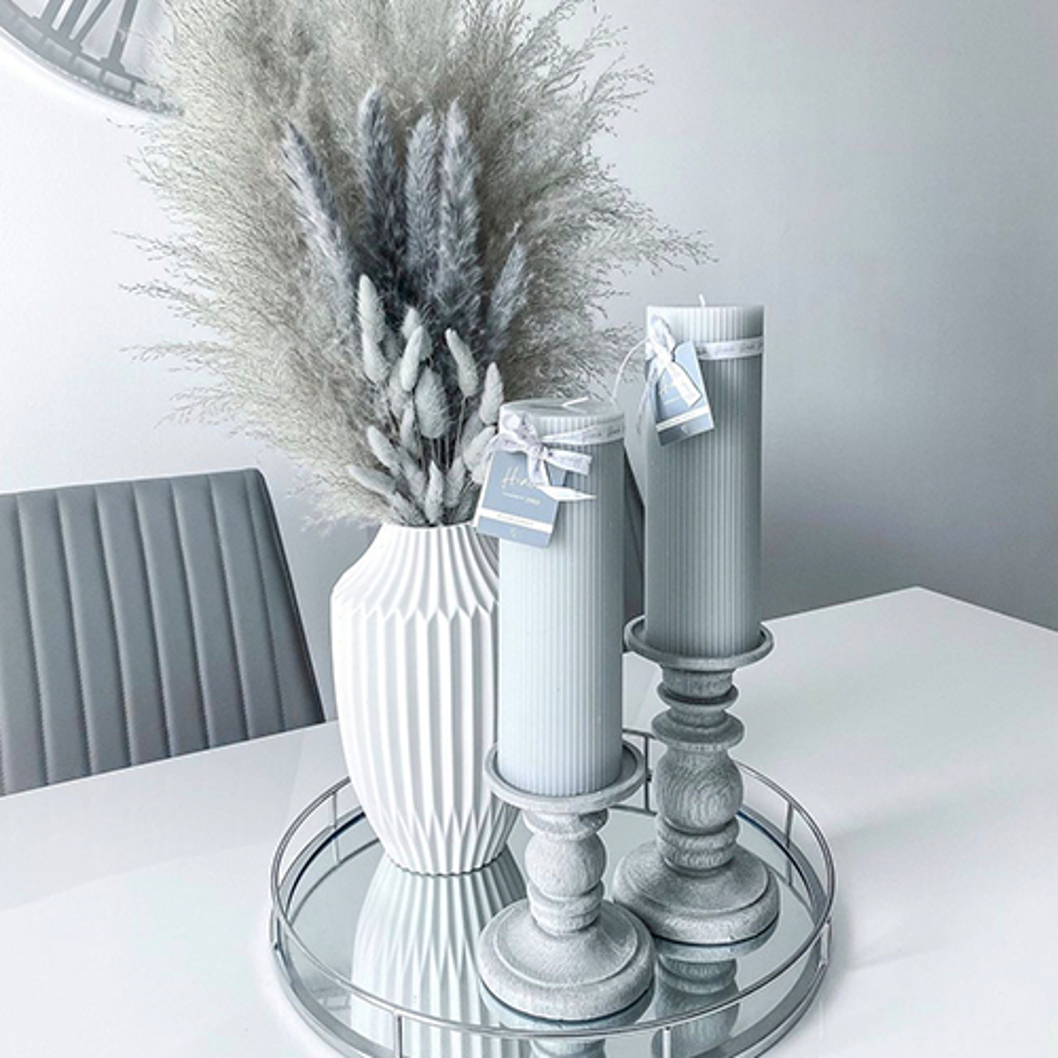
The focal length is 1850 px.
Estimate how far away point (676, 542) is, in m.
1.119
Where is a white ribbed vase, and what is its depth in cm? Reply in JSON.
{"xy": [420, 695], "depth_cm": 116.4}
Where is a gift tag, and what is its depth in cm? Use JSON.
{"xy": [682, 398], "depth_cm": 108.0}
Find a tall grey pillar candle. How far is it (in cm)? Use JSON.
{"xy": [566, 621], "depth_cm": 101.3}
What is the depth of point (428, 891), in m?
1.214
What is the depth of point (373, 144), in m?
1.097
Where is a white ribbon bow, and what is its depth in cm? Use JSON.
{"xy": [542, 453], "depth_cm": 99.8}
